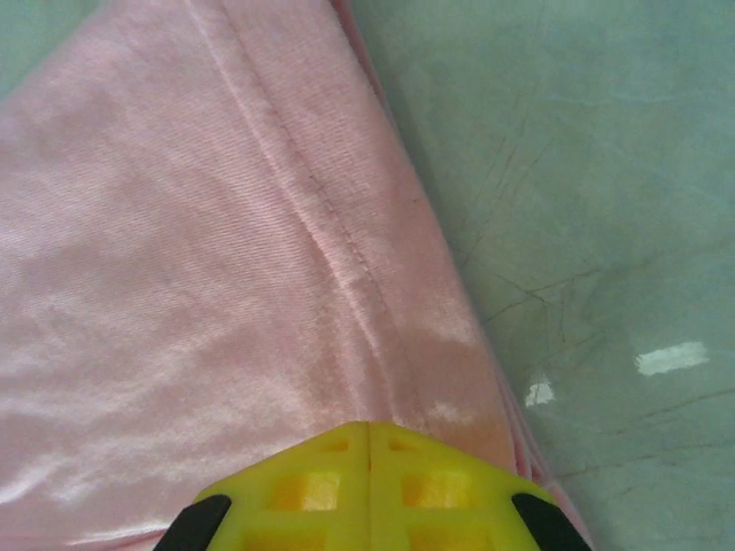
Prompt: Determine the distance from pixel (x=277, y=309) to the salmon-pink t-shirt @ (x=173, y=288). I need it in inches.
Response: About 1.0 inches, straight-line.

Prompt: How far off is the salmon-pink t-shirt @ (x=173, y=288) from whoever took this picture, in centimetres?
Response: I'd say 10.4 centimetres.

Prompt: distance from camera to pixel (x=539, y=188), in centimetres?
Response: I'd say 8.1 centimetres.

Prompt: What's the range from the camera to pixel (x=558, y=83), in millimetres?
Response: I'd estimate 74 millimetres.

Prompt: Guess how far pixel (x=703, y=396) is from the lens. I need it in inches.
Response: Close to 3.4 inches.

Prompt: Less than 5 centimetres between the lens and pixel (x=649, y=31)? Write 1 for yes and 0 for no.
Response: 0

